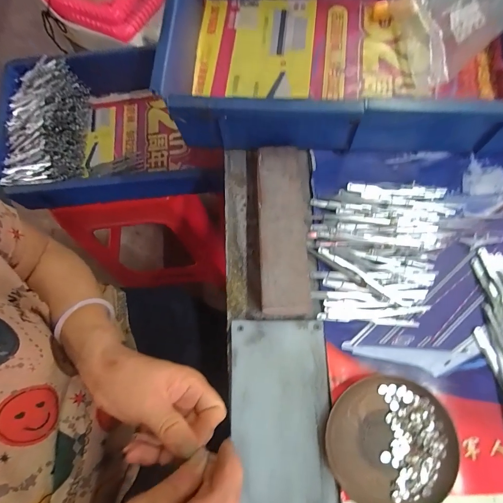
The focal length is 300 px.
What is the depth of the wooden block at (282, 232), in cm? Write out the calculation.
Edges: (283, 147), (287, 318)
Real size ~ 18.6 cm
Apparent size = sqrt((287 - 283)**2 + (318 - 147)**2) = 171 px
Depth = focal length * real size / apparent size = 300 * 18.6 / 171 = 32.6 cm
